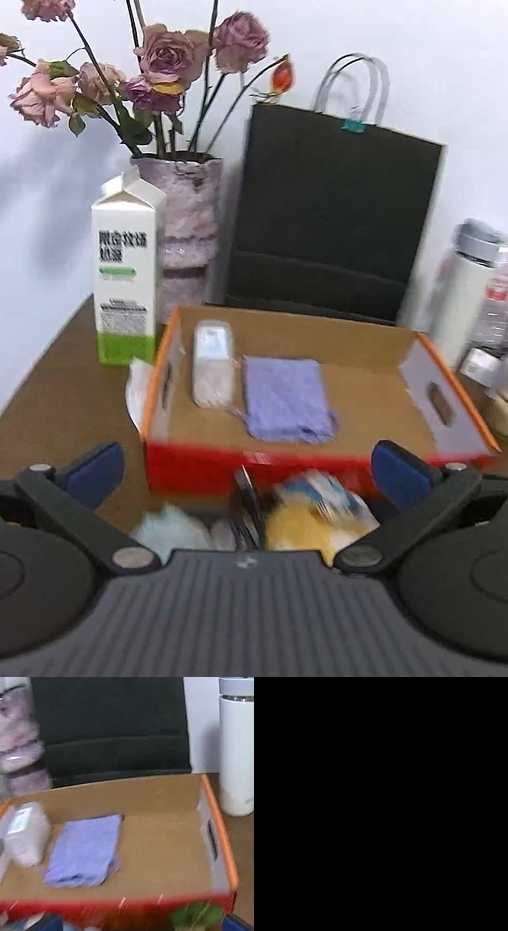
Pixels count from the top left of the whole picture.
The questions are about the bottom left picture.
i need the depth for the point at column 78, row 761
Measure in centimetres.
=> 49.4 cm.
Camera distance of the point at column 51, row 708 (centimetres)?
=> 44.9 cm.
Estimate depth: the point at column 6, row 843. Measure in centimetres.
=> 38.9 cm.
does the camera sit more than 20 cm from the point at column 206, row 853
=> Yes.
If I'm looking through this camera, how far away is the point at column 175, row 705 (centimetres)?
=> 40.7 cm.
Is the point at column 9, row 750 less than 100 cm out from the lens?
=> Yes.
